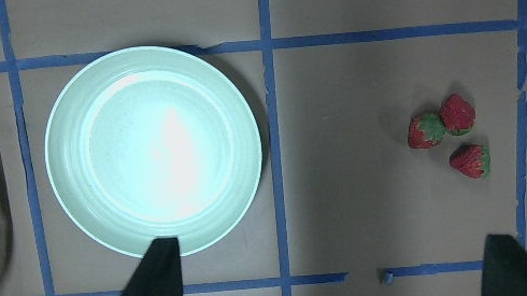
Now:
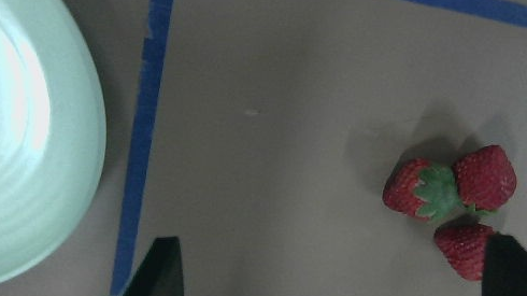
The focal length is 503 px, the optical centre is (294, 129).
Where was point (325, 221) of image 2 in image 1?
[383, 169]
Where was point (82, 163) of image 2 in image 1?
[250, 162]
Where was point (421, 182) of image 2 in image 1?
[420, 123]
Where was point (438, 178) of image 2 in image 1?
[428, 118]
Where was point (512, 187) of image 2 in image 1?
[472, 113]
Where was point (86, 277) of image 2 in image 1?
[263, 239]
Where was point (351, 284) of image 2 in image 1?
[413, 208]
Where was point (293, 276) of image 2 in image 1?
[376, 210]
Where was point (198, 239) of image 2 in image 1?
[317, 199]
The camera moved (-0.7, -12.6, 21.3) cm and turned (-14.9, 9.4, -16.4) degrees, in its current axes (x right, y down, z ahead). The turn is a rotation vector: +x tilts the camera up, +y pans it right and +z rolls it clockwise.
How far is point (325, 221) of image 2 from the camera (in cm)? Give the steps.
Match in image 1: (383, 169)
Lens distortion: small
Without the rotation = (383, 169) rotated by (14.9, -9.4, 16.4) degrees = (305, 51)
Disparity in y = 51 - 221 = -170 px
Pixels from centre = 51 - 129 = -78 px
Depth = (focal length × move down - pixels from centre × move ahead) / disparity = (503 × (-12.6) - (-78) × 21.3) / (-170) = (-6337.8 - (-1661.4)) / (-170) = -4676.4 / (-170) = 27.5 cm
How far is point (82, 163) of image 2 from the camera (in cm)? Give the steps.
Match in image 1: (250, 162)
Lens distortion: small
Without the rotation = (250, 162) rotated by (14.9, -9.4, 16.4) degrees = (175, 4)
Disparity in y = 4 - 163 = -159 px
Pixels from centre = 4 - 129 = -125 px
Depth = (focal length × move down - pixels from centre × move ahead) / disparity = (503 × (-12.6) - (-125) × 21.3) / (-159) = (-6337.8 - (-2662.5)) / (-159) = -3675.3 / (-159) = 23.1 cm
